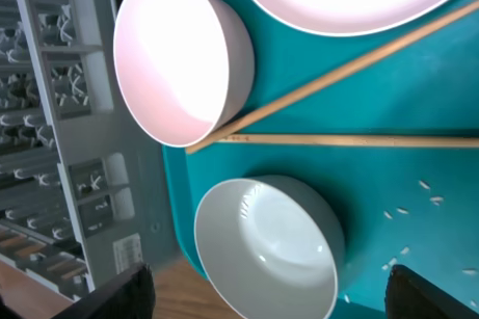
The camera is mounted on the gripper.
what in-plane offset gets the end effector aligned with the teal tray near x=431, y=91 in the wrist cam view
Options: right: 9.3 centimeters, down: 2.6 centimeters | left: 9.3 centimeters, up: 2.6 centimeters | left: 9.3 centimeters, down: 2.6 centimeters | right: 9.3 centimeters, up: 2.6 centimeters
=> right: 9.3 centimeters, up: 2.6 centimeters
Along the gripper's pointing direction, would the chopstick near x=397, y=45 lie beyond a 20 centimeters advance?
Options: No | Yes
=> No
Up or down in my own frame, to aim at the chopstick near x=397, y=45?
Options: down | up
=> up
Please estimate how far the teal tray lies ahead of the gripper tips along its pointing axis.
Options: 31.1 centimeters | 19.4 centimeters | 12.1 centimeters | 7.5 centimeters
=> 12.1 centimeters
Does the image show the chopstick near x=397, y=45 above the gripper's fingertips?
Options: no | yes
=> yes
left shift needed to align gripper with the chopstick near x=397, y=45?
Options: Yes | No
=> No
